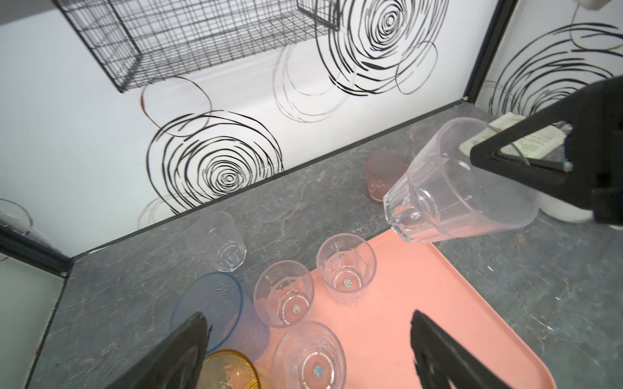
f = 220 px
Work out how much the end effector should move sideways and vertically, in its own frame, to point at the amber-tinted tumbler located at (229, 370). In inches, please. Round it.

Left: 3 in, down: 6 in

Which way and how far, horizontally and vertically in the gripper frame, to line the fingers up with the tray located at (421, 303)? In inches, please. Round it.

Right: 7 in, down: 8 in

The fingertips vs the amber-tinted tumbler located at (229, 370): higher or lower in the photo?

Higher

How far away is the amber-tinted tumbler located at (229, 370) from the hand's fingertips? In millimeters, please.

Around 177 mm

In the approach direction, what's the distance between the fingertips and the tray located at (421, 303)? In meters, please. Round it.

Around 0.17 m

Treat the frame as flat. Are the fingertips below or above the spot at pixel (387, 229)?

Below

